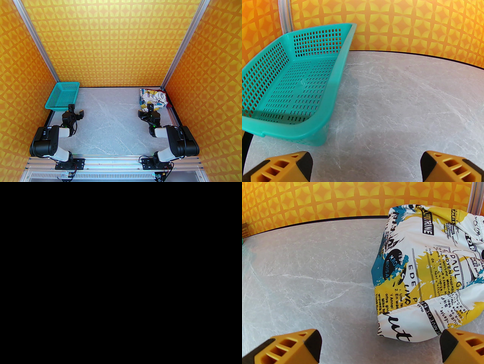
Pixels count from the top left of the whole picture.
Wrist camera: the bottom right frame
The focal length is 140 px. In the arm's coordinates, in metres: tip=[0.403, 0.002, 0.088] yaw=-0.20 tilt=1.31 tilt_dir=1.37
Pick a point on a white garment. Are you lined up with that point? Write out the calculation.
White garment: at (436, 275)
Spot straight below the gripper: (379, 355)
Gap right in the picture: about 0.067 m
Gap up in the picture: about 0.071 m
Picture right, in the arm's axes = (cos(yaw), sin(yaw)) = (cos(-0.20), sin(-0.20)) = (0.980, -0.199)
Picture up, in the arm's axes = (-sin(yaw), cos(yaw)) = (0.199, 0.980)
Move = gap right * picture right + gap up * picture up = 0.067 * (0.980, -0.199) + 0.071 * (0.199, 0.980) = (0.080, 0.056) m
Target = tip + move = (0.403, 0.002) + (0.080, 0.056) = (0.483, 0.058) m
Distance to move = sqrt(0.080^2 + 0.056^2) = 0.098 m
Lined up (within 0.02 m)? 0.098 >= 0.02, so no
